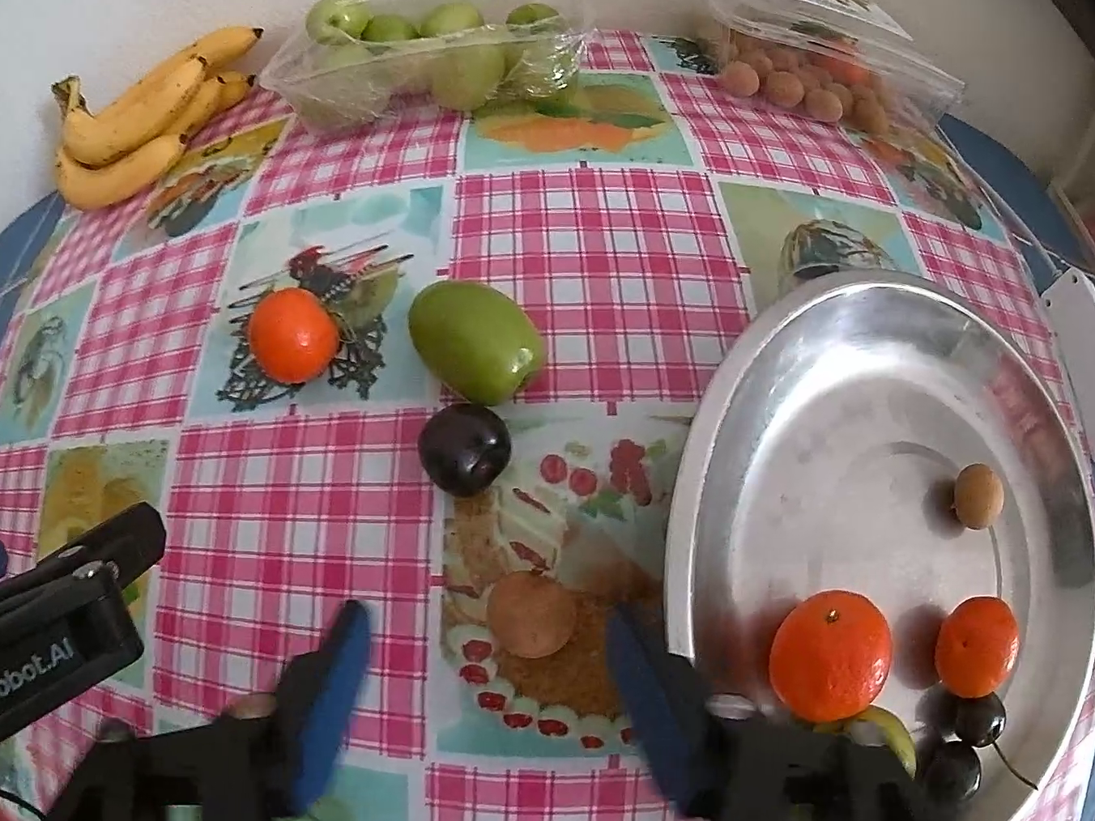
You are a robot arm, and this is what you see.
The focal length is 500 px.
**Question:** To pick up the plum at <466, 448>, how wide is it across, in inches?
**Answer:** 1.2 in

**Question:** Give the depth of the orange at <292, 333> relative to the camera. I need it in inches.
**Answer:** 6.5 in

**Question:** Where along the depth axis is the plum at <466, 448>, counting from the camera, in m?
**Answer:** 0.153 m

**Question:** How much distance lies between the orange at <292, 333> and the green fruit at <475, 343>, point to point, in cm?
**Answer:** 7.0 cm

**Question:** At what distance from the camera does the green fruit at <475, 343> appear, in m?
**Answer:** 0.151 m

